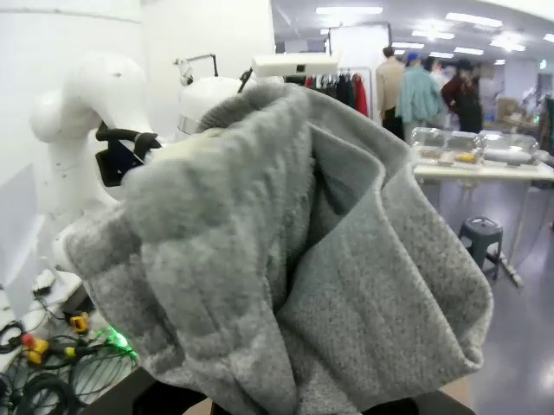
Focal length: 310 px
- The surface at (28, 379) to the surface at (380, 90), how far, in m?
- 4.32 metres
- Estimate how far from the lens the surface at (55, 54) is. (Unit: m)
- 2.30 metres
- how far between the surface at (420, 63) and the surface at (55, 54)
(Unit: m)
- 4.05 metres
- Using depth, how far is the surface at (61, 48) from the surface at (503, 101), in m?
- 7.16 metres
